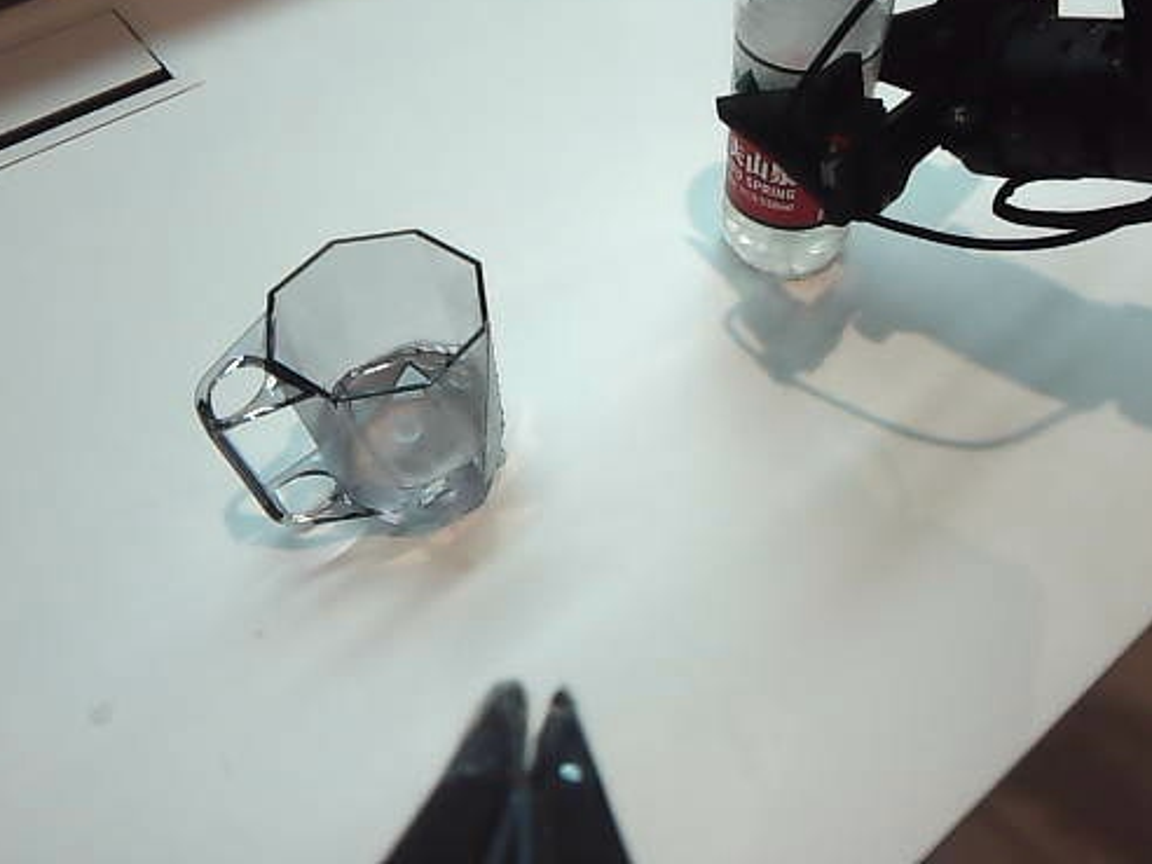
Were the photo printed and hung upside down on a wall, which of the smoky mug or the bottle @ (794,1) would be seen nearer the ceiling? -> the smoky mug
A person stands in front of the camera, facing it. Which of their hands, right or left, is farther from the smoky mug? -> left
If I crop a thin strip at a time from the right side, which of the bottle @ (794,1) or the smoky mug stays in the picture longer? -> the smoky mug
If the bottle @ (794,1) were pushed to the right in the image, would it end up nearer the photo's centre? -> no
